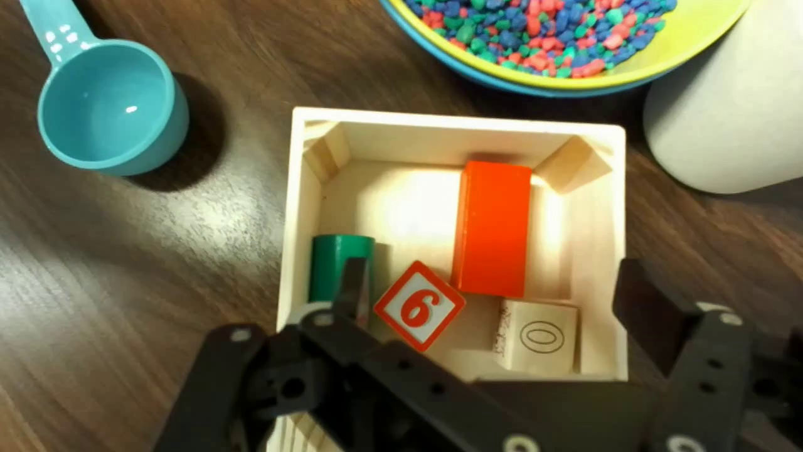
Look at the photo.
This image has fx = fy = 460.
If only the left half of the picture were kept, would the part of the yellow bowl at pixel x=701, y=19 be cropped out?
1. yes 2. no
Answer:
1
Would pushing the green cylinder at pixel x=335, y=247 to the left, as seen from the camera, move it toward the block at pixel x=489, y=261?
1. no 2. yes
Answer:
1
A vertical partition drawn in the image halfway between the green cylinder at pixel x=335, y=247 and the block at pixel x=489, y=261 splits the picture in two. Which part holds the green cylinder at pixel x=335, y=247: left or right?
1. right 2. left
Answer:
2
